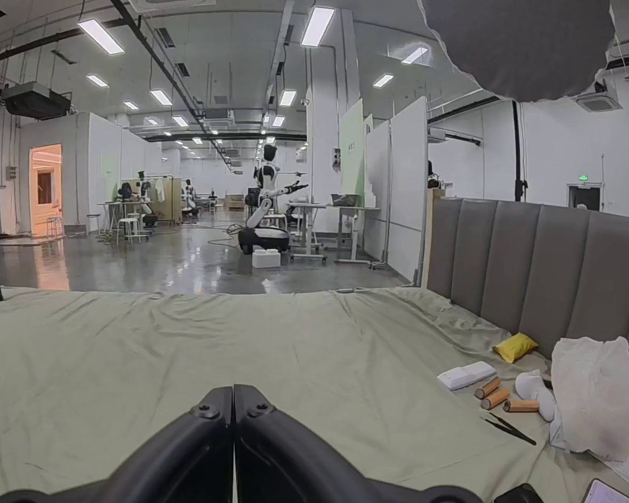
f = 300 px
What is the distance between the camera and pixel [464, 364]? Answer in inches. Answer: 23.5 inches
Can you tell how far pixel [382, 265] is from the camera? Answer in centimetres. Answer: 363.6 centimetres
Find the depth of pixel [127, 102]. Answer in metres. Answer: 5.926 metres
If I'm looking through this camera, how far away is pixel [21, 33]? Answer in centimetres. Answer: 292.2 centimetres
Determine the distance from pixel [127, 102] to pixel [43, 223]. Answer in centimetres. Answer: 370.5 centimetres
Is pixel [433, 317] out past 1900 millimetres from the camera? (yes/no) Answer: no
